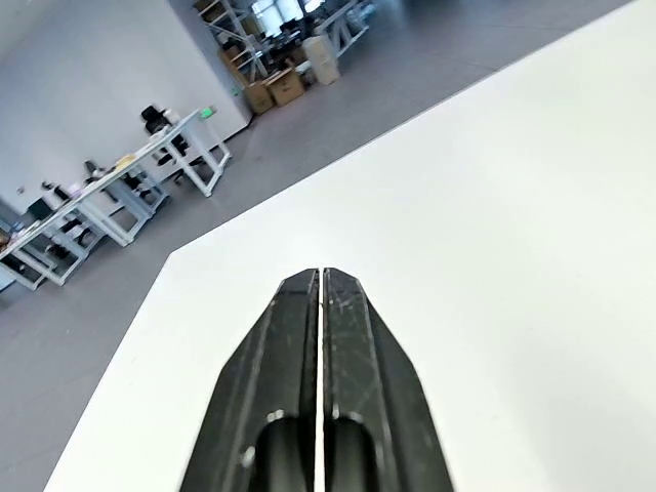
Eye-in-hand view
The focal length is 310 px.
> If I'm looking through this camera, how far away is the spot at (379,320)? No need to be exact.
7 cm
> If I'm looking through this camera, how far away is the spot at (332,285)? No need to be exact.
8 cm
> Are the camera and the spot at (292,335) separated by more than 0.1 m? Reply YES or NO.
NO
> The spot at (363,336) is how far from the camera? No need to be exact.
6 cm
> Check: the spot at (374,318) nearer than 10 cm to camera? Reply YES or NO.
YES
